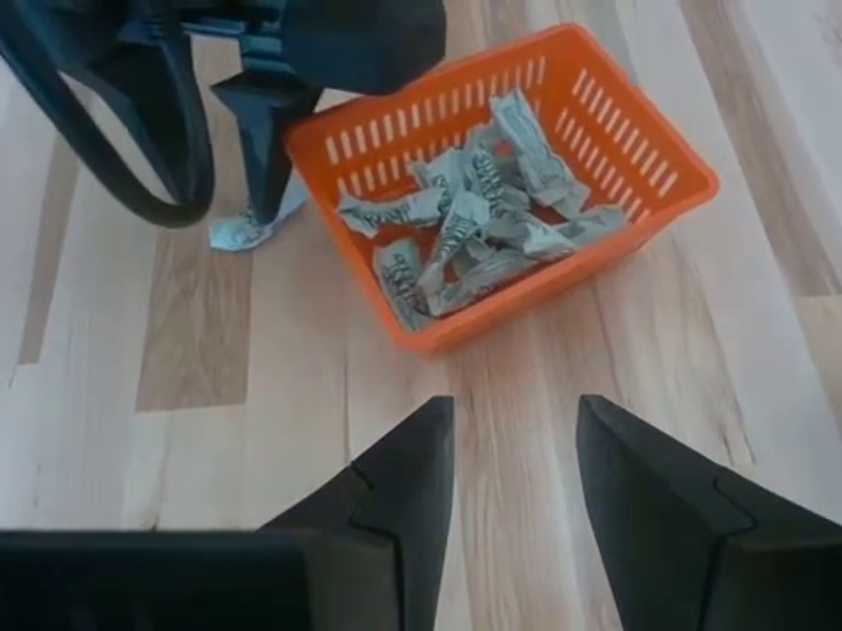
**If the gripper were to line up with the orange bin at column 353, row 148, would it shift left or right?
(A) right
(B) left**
(B)

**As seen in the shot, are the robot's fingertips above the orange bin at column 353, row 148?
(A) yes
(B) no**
(B)

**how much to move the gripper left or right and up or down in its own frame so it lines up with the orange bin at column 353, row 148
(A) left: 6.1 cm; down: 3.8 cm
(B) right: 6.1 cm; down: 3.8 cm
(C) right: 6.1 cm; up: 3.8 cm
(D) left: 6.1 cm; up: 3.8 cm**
(D)

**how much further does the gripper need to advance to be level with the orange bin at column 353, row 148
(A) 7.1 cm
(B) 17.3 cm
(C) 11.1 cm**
(B)

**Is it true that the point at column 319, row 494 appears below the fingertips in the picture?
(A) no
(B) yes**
(B)

